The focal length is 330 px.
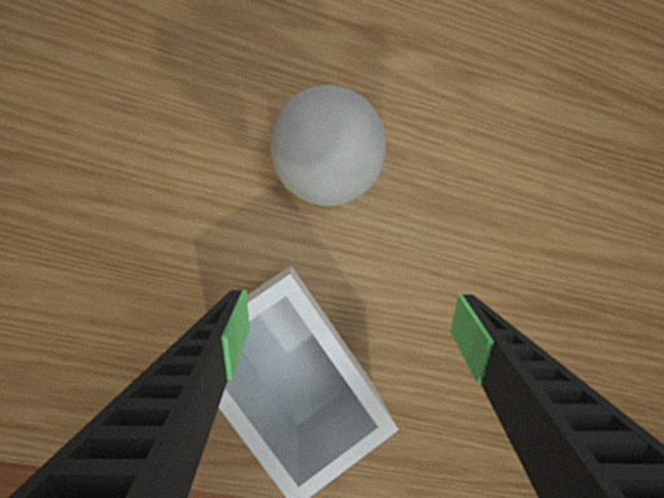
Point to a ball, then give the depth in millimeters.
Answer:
(328, 145), 163 millimeters

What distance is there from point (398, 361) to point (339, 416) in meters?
0.059

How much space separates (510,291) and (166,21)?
0.298m

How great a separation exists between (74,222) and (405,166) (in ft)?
0.720

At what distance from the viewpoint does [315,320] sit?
17.0 cm

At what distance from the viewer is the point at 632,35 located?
25.3 centimetres

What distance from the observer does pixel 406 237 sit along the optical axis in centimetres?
23.7

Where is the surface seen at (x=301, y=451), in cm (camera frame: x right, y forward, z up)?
(-1.8, 19.8, -12.0)

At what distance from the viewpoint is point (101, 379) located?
8.49 inches

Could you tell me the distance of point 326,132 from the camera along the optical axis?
16.2 centimetres

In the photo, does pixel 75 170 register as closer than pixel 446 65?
Yes

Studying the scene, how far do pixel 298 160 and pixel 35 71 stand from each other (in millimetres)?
182

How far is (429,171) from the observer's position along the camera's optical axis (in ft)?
0.779

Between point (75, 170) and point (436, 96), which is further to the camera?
point (436, 96)

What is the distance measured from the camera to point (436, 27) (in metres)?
0.235

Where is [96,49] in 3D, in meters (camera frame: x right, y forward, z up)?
(-0.148, 0.210, 0.125)

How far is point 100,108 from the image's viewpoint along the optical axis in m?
0.211

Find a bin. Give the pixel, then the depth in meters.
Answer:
(301,392), 0.228 meters
